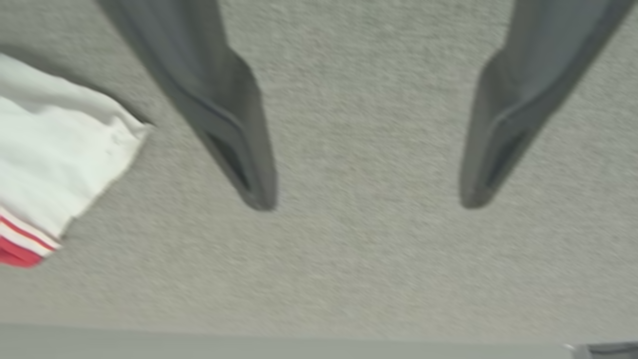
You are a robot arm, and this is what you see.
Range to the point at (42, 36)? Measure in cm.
I'd say 19.9 cm.
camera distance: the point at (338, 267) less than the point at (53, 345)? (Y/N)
Y
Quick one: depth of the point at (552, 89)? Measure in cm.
Somewhere near 6.9 cm.
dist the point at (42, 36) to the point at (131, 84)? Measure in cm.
Approximately 3.4 cm.
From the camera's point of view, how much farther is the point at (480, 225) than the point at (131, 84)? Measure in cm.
Looks like 4.1 cm.
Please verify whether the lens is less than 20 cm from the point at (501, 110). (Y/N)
Y
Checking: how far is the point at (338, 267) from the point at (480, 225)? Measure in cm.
Roughly 9.4 cm.
